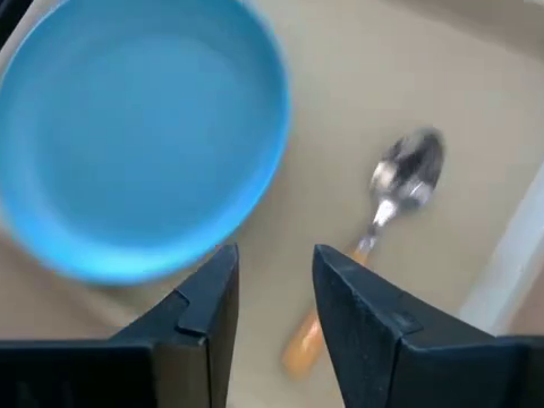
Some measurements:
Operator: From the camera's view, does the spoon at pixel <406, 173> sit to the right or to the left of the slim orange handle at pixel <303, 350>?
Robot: right
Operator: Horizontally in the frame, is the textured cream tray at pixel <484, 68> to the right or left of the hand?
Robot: right
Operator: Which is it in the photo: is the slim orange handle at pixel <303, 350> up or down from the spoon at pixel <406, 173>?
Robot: down
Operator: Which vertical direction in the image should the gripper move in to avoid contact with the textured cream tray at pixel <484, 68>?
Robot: down
